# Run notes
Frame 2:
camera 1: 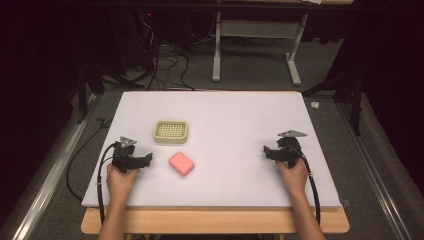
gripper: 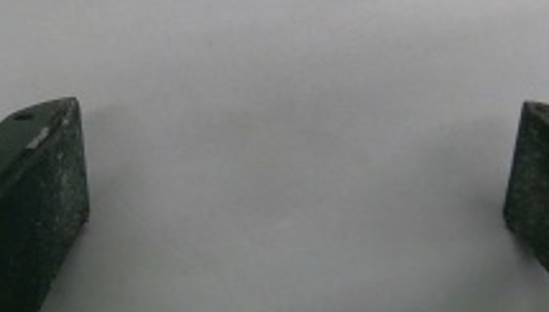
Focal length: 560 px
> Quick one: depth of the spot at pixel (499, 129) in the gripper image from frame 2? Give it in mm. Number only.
111
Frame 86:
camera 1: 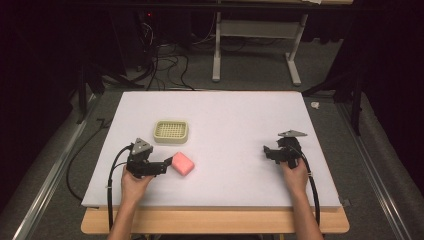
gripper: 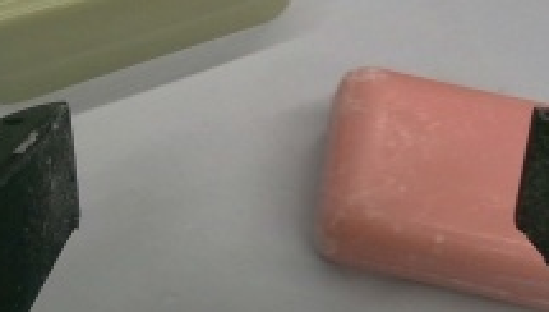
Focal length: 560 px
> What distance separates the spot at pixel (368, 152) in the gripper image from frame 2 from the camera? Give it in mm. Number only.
109
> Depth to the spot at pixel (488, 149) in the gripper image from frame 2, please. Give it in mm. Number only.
110
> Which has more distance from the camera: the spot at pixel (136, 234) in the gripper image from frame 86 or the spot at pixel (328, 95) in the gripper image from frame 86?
spot at pixel (328, 95) in the gripper image from frame 86
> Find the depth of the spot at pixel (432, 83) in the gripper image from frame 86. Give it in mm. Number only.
154
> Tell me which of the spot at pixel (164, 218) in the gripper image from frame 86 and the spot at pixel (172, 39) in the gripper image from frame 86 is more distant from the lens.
spot at pixel (172, 39) in the gripper image from frame 86
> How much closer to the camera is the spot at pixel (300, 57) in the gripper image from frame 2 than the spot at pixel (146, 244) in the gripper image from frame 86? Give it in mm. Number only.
34
